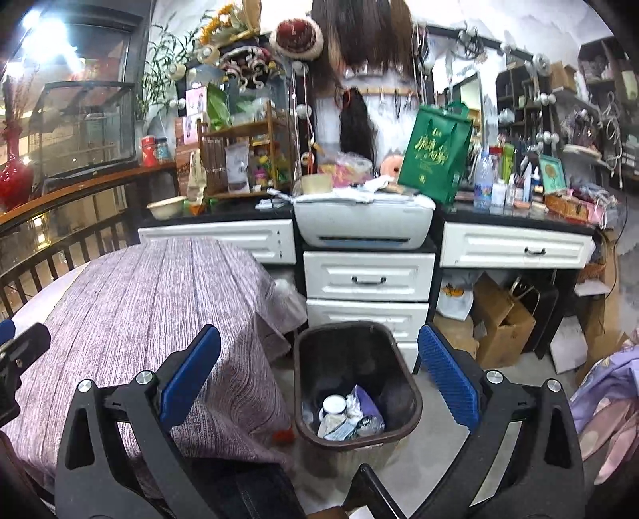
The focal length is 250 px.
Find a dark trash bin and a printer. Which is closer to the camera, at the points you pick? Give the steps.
Dark trash bin: pixel (355, 382), depth ≈ 60.2 cm
Printer: pixel (363, 223), depth ≈ 68.8 cm
Depths: 60.2 < 68.8
Closer to the camera: dark trash bin
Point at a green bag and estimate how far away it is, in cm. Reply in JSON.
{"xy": [434, 155], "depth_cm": 67.9}
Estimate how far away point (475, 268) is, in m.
0.720
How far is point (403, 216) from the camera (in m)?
0.651
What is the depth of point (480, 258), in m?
0.693
